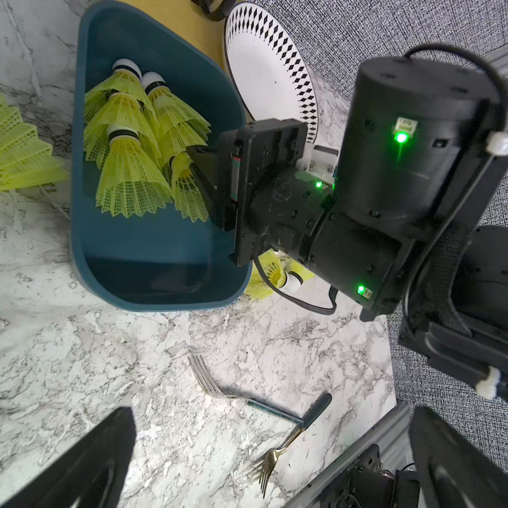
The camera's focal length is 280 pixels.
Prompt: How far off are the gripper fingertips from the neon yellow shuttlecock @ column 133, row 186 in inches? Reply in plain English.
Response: The neon yellow shuttlecock @ column 133, row 186 is located 8.4 in from the end effector's fingertips.

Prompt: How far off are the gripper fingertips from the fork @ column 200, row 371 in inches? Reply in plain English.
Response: The fork @ column 200, row 371 is located 9.1 in from the end effector's fingertips.

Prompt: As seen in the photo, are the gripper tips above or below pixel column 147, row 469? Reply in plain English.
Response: In the photo, the gripper tips are above pixel column 147, row 469.

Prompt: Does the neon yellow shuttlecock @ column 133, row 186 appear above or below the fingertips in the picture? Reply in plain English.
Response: In the picture, the neon yellow shuttlecock @ column 133, row 186 is above the fingertips.

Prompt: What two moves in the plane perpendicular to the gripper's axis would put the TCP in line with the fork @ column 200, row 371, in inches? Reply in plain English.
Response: To line the gripper up with the fork @ column 200, row 371 in its own frame, it should move 2.8 in to the left and 5.9 in down.

